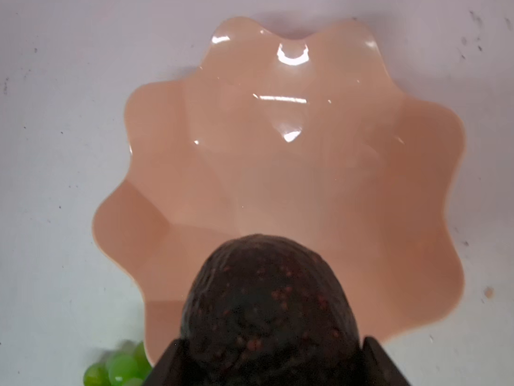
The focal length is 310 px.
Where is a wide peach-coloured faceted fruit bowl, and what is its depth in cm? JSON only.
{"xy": [288, 144], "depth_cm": 27.6}
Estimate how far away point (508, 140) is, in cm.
25.7
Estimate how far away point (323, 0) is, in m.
0.320
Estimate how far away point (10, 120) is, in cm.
34.7
